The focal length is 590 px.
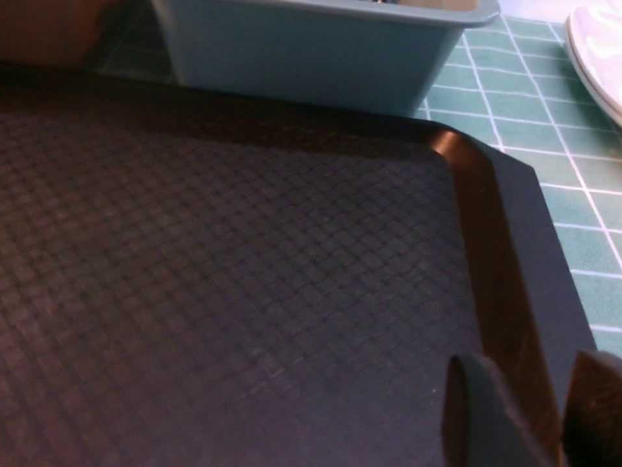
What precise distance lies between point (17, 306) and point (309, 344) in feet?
0.422

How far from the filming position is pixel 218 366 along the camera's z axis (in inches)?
9.75

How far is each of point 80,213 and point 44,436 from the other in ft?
0.414

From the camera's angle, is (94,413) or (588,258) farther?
(588,258)

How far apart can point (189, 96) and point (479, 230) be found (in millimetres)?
208

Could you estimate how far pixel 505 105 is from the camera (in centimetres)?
45.9

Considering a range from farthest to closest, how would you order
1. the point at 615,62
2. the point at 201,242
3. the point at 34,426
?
the point at 615,62
the point at 201,242
the point at 34,426

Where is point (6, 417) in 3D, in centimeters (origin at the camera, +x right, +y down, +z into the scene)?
(-11.3, 6.9, 22.0)

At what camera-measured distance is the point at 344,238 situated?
0.318 meters

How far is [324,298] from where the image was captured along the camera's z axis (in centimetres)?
28.4

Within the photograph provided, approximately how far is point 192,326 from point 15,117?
19.8 cm

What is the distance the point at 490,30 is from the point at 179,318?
1.463 ft

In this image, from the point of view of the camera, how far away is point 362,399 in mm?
244

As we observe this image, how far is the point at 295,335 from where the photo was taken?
10.44 inches

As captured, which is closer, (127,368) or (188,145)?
(127,368)

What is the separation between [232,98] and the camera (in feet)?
1.294

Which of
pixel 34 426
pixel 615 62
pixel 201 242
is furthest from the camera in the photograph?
pixel 615 62

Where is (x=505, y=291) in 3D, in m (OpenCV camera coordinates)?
(0.092, 0.028, 0.277)

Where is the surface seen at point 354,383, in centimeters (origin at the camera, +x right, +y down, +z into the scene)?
(1.9, 6.4, 24.9)

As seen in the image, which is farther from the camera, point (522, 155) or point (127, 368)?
point (522, 155)

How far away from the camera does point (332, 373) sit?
0.828 ft

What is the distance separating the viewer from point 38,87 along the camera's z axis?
391mm

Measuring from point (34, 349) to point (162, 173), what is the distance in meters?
0.131
